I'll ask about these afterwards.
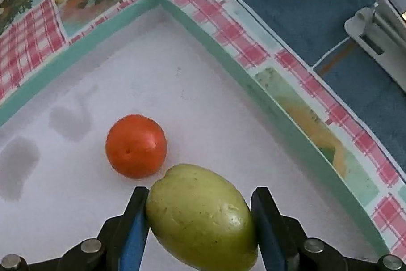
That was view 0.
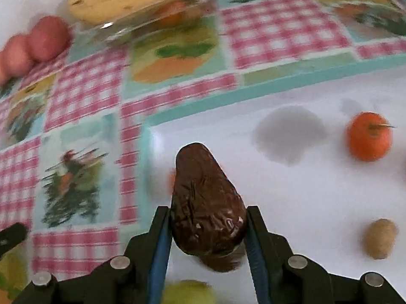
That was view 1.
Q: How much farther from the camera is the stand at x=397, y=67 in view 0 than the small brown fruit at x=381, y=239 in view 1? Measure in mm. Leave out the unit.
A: 36
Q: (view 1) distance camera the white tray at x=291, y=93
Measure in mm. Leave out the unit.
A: 201
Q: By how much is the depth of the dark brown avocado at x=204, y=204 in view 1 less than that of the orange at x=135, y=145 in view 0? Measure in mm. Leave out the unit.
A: 38
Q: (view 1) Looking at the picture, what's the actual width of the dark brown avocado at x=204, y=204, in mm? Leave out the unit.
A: 30
